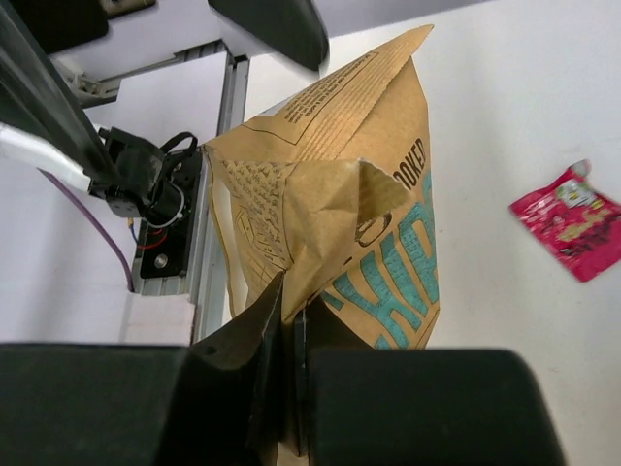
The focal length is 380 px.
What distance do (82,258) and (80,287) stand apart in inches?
1.87

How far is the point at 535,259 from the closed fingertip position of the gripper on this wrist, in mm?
334

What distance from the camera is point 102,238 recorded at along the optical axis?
1.900 feet

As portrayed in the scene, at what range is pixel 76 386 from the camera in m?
0.031

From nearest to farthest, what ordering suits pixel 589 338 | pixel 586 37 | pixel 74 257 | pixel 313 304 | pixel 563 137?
pixel 313 304 → pixel 589 338 → pixel 563 137 → pixel 586 37 → pixel 74 257

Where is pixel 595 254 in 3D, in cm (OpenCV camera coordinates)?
(27.9, 1.6, 36.8)

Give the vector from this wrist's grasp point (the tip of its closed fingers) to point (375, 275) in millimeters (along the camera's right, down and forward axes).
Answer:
(33, -2, 5)

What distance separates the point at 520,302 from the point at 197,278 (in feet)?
1.245

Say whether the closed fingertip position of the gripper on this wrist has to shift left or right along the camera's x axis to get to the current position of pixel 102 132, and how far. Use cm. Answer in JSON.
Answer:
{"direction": "left", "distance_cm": 22.5}

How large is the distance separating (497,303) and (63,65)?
79.9 cm

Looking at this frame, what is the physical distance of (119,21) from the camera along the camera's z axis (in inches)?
24.16

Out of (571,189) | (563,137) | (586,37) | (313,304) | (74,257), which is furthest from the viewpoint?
(74,257)

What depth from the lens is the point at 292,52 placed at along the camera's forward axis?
132 mm

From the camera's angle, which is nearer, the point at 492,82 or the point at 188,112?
the point at 492,82

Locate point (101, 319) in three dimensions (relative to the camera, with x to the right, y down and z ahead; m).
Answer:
(-0.289, 0.112, 0.521)

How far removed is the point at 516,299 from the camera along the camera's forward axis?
1.238 ft

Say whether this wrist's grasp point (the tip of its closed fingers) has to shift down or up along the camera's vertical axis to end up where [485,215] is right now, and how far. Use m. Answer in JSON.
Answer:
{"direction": "up", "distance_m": 0.043}

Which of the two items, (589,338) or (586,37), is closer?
(589,338)

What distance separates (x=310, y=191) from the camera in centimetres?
10.0

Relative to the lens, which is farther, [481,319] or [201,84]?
[201,84]

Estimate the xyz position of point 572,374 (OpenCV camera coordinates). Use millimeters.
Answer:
(237, 123, 340)

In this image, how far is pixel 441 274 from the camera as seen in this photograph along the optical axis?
0.409 metres

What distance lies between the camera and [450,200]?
0.437 meters

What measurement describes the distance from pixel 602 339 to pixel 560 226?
4.45 inches

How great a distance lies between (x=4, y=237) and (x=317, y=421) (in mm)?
822

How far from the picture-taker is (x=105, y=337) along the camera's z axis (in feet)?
1.664

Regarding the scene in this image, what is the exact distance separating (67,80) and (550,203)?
78.8 centimetres
